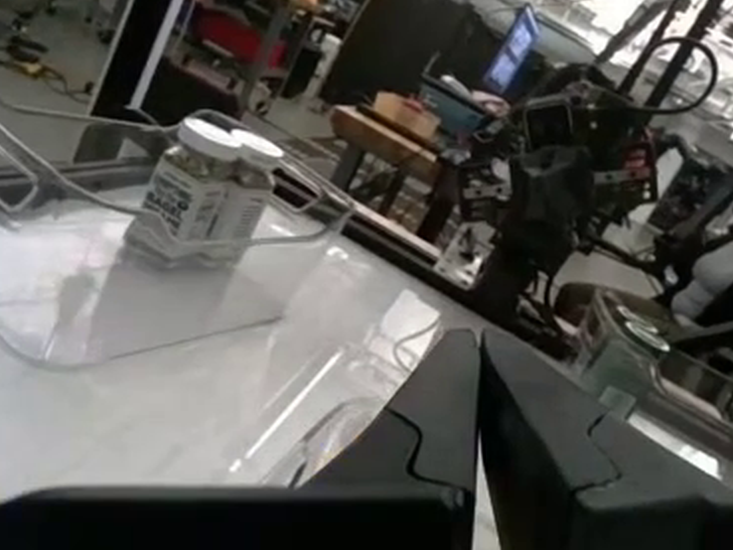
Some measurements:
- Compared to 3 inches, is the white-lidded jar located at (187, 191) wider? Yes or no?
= no
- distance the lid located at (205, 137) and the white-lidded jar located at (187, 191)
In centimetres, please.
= 4
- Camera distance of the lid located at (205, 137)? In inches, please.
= 19
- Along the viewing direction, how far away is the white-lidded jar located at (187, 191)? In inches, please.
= 19
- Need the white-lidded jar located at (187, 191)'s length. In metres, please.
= 0.11
